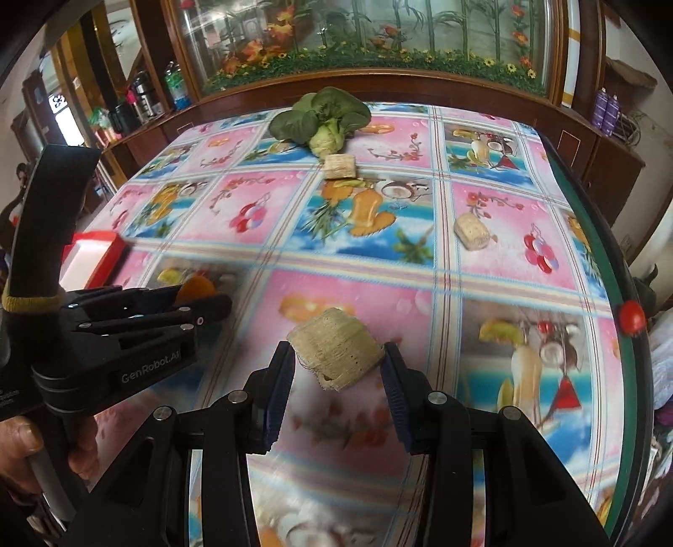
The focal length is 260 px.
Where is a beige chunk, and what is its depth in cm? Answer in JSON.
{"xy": [332, 344], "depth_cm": 9.4}
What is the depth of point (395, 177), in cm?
25.8
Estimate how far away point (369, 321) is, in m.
0.17
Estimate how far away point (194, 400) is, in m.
0.15
